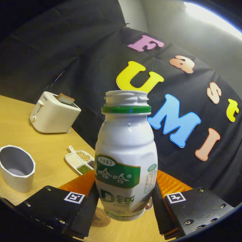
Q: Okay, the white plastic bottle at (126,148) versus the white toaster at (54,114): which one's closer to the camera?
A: white plastic bottle
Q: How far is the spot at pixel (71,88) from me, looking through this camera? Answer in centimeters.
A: 89
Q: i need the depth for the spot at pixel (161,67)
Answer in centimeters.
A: 80
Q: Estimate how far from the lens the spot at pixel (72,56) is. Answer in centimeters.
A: 96
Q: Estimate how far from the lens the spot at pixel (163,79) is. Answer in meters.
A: 0.77
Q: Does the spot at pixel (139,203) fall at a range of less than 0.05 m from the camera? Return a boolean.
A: false
